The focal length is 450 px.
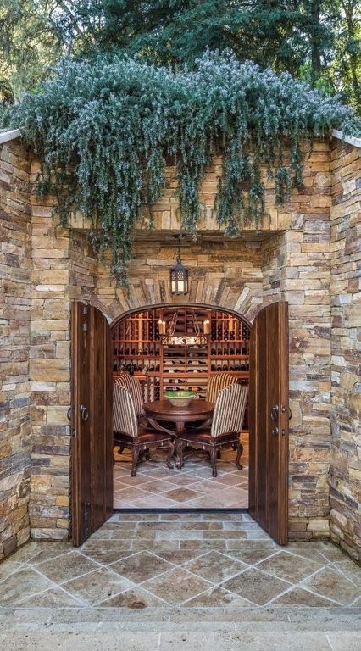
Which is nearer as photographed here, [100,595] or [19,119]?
[100,595]

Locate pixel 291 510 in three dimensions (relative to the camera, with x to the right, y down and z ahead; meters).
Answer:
(0.92, 1.52, 3.73)

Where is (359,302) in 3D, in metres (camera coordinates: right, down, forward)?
(1.32, -0.17, 3.34)

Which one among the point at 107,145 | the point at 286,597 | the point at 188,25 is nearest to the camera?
the point at 286,597

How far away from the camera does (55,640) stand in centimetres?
249

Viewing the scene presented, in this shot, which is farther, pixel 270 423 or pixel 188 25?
pixel 188 25

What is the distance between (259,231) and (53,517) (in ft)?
9.56

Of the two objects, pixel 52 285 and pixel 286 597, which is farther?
pixel 52 285

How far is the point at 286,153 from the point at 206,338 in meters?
4.25

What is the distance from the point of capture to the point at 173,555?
3.45 metres

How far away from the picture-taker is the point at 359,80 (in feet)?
18.8

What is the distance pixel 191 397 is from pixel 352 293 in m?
3.08

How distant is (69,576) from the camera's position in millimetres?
3145

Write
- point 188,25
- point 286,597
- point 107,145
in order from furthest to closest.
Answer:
point 188,25 → point 107,145 → point 286,597

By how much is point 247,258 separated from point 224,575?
109 inches

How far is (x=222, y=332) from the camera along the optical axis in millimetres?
7641

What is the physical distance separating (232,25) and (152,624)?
578 centimetres

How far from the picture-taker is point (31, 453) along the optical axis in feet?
12.4

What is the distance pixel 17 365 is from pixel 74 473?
96 centimetres

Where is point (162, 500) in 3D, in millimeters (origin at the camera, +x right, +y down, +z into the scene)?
(-182, 1745, 4527)

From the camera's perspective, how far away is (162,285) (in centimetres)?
451

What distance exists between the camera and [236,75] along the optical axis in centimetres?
340

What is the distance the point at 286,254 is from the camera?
3748 millimetres
